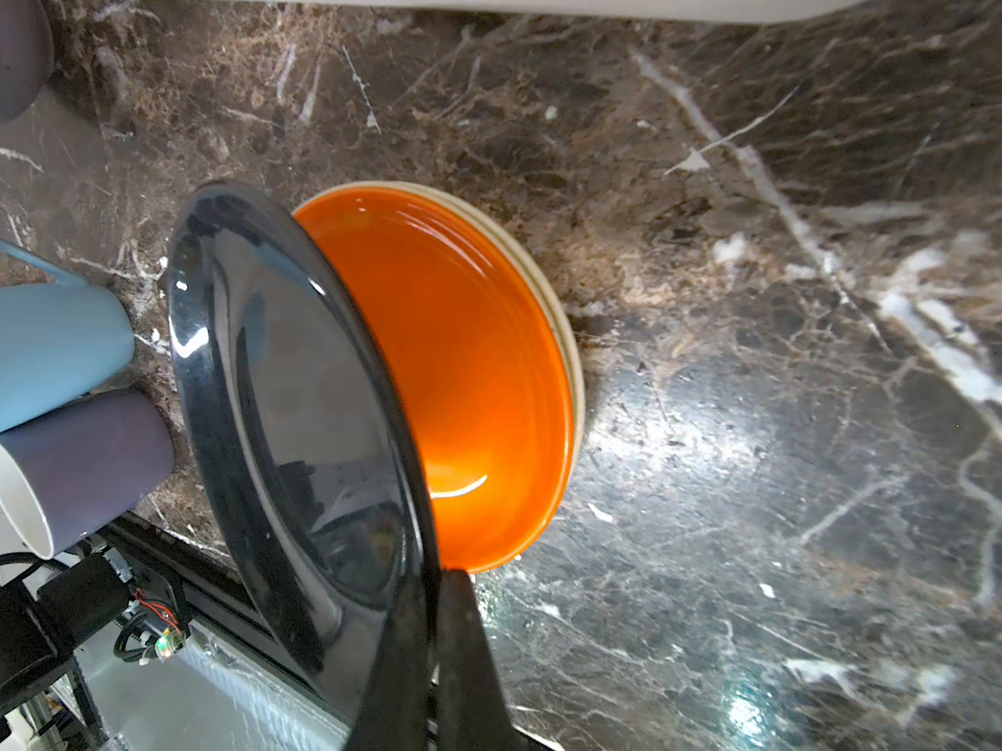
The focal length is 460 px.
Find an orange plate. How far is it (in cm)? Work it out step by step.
Location: (445, 298)
Edges: (387, 187), (537, 537)
Span in pixels = sqrt((537 - 387)**2 + (537 - 187)**2) = 381 px
True span ~ 12.5 cm
Depth = focal length * true span / span in pixels = 460 * 12.5 / 381 = 15.1 cm
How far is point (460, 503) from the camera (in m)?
0.186
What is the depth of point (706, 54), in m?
0.128
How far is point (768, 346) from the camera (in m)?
0.140
